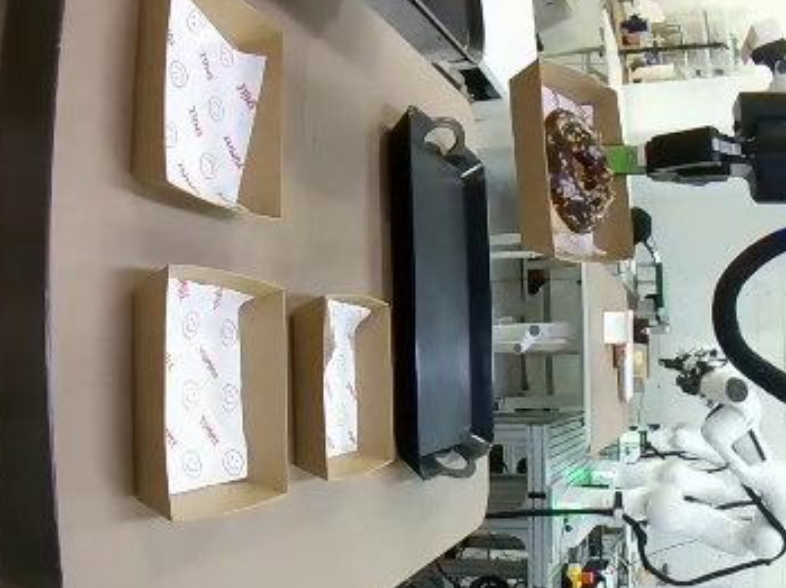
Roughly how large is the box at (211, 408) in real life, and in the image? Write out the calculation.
Actual span ≈ 15.6 cm
Edge pixels: (209, 269), (213, 514)
Span in pixels = √((213 − 209)² + (514 − 269)²) = 245 px
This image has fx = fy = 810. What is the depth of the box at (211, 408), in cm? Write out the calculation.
Distance = focal length × actual span / span in pixels = 810 × 15.6 / 245 = 51.6 cm
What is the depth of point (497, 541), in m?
2.587
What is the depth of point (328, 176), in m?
0.681
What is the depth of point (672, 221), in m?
4.331
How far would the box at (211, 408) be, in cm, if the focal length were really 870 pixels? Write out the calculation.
Distance = focal length × actual span / span in pixels = 870 × 15.6 / 245 = 55.4 cm
